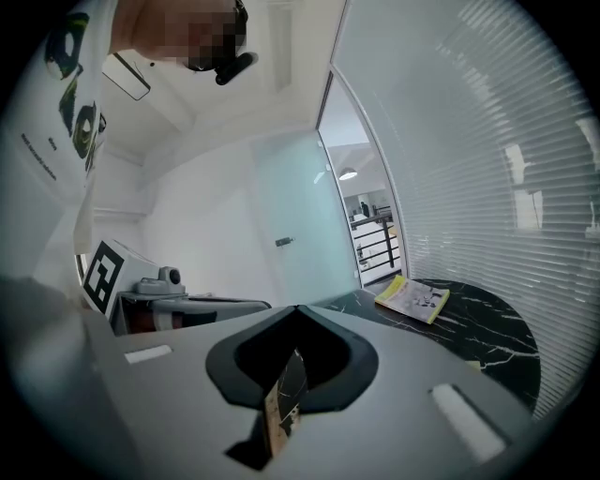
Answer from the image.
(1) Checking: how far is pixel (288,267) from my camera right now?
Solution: 1679 millimeters
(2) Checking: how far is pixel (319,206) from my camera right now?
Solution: 1668 millimeters
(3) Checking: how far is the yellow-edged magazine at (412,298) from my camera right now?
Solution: 448 millimeters
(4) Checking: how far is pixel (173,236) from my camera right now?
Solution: 1601 millimeters
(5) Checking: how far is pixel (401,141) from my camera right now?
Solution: 553 millimeters
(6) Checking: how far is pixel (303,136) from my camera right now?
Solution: 1630 millimeters
